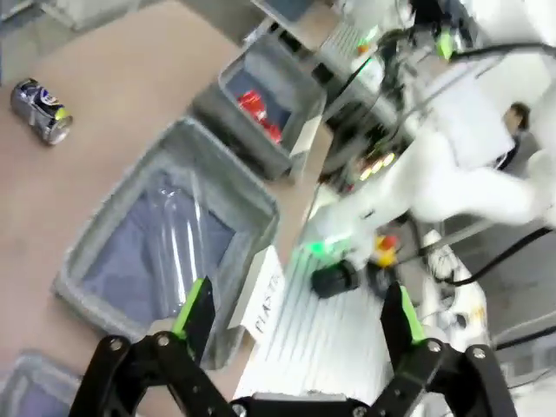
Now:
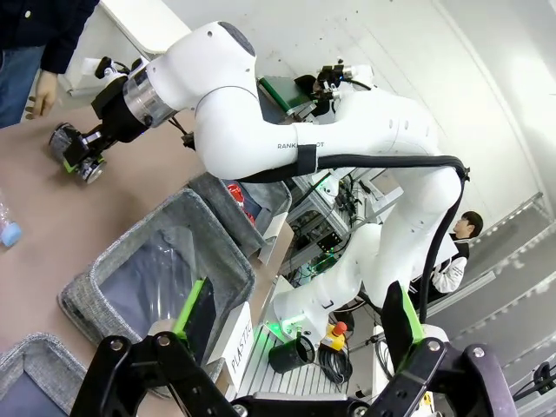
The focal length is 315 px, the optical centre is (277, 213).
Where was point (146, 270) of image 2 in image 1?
[149, 224]
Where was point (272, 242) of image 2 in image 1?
[303, 158]
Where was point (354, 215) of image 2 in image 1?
[402, 103]
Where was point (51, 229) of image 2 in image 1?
[32, 207]
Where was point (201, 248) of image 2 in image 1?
[213, 181]
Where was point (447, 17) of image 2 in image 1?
out of view
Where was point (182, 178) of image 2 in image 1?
[187, 97]
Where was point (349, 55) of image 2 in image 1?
out of view
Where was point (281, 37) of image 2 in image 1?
out of view
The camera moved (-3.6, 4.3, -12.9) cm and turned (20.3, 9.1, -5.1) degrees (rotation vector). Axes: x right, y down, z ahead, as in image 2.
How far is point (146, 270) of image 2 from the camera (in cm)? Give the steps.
Same point in image 1: (149, 224)
Lens distortion: too large to triangulate
Estimated depth ≈ 49.7 cm
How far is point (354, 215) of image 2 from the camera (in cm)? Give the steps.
Same point in image 1: (402, 103)
Lens distortion: too large to triangulate
Estimated depth ≈ 223.2 cm
